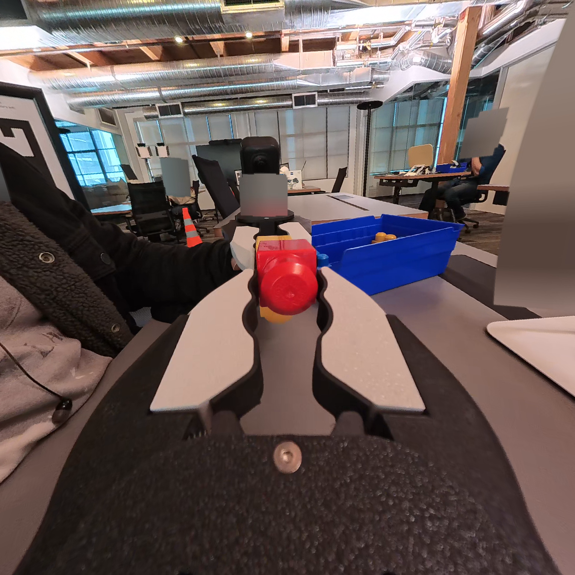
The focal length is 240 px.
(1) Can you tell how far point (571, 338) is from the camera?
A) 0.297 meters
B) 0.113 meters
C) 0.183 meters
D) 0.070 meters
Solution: A
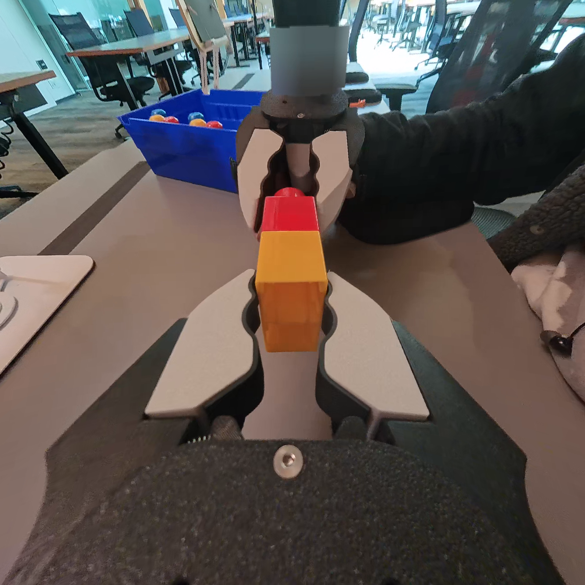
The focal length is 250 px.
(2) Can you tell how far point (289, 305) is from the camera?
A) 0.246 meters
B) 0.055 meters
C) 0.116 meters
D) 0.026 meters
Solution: C
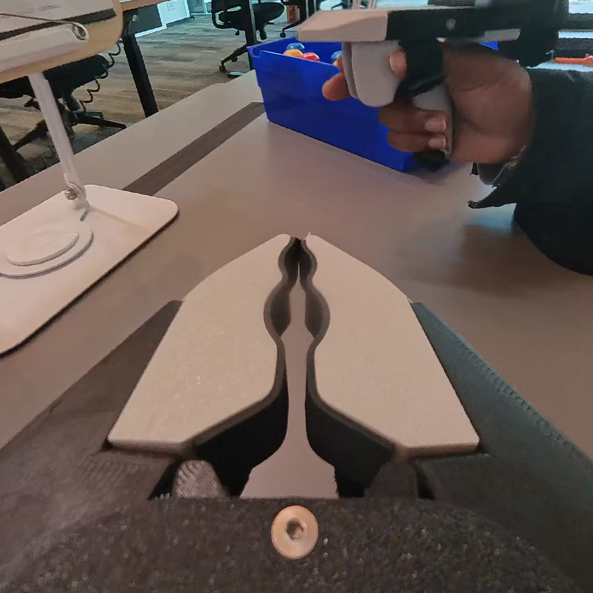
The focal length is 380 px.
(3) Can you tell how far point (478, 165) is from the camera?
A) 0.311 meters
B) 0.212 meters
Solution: A
